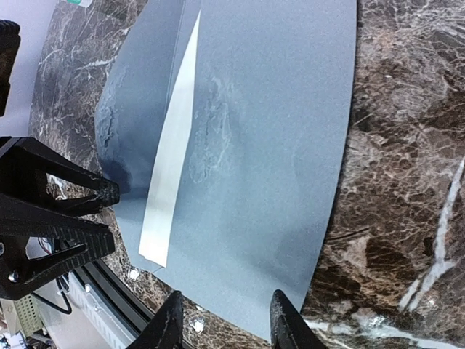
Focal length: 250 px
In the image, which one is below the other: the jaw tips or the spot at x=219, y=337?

In the image, the spot at x=219, y=337 is below the jaw tips.

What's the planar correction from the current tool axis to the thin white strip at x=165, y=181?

About 3.9 centimeters to the left and 1.7 centimeters up.

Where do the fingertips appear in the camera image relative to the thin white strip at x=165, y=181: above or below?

The fingertips appear below the thin white strip at x=165, y=181 in the camera image.

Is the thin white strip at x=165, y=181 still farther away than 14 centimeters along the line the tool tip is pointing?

no

